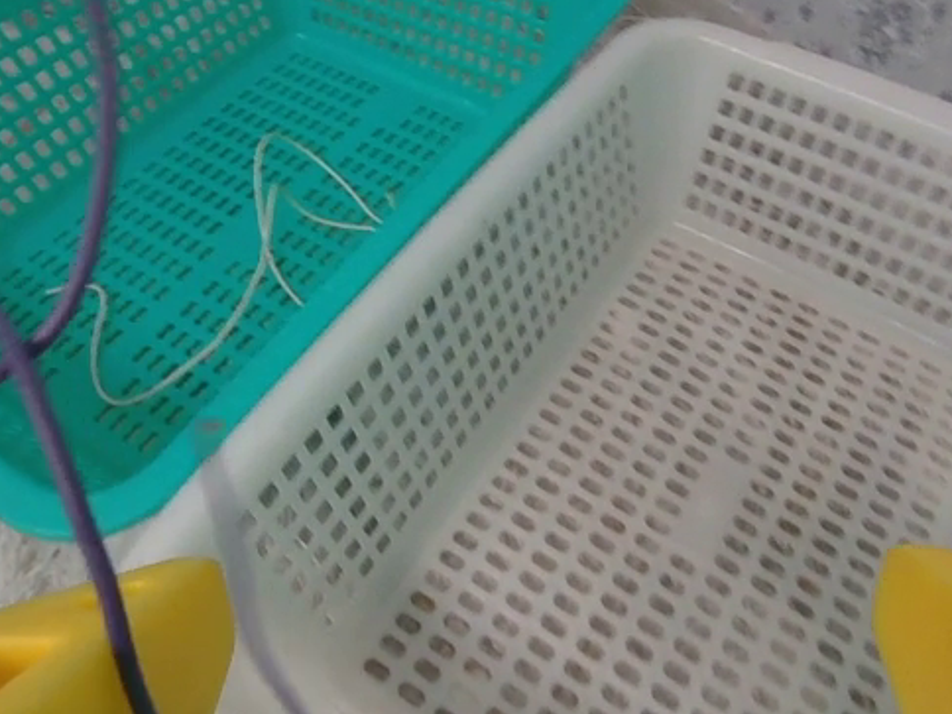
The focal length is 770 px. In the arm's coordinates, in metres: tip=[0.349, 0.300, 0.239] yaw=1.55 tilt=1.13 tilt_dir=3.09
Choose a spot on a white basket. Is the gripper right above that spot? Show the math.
White basket: at (766, 317)
Where the gripper would land: below the picture
Offset right in the picture ≈ 0.125 m
Offset up in the picture ≈ 0.204 m
Picture right, in the arm's axes = (cos(yaw), sin(yaw)) = (cos(1.55), sin(1.55)) = (0.021, 1.000)
Picture up, in the arm's axes = (-sin(yaw), cos(yaw)) = (-1.000, 0.021)
Move = offset right * picture right + offset up * picture up = 0.125 * (0.021, 1.000) + 0.204 * (-1.000, 0.021) = (-0.201, 0.129) m
Goal = tip + move = (0.349, 0.300) + (-0.201, 0.129) = (0.148, 0.429) m
Length of the move = sqrt((-0.201)^2 + 0.129^2) = 0.239 m
Lined up (within 0.02 m)? 0.239 >= 0.02, so no
